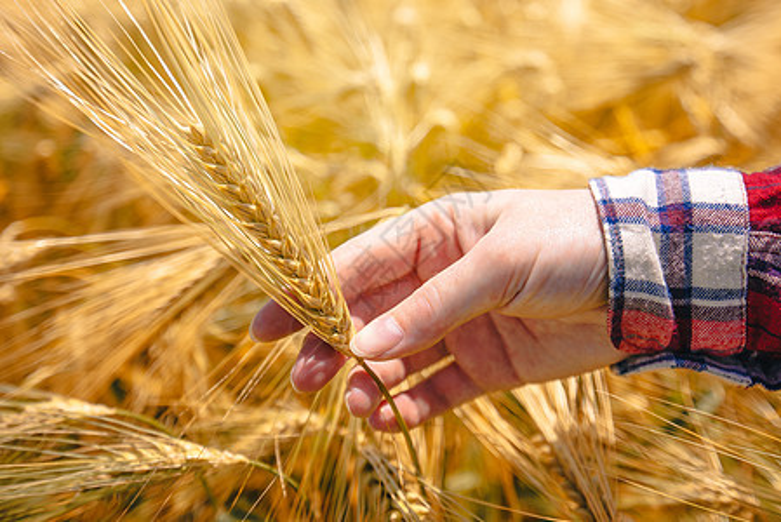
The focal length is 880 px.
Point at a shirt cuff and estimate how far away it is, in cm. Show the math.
Location: (677, 268)
Endpoints: (663, 171), (693, 368)
Size in the image = √((693 - 663)² + (368 - 171)²) = 199 px
Physical size ≈ 9.3 cm
Distance = focal length × physical size / size in the image = 880 × 9.3 / 199 = 41.1 cm
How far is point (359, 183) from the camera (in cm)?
54.7
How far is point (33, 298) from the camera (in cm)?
54.7
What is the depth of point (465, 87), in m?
0.58
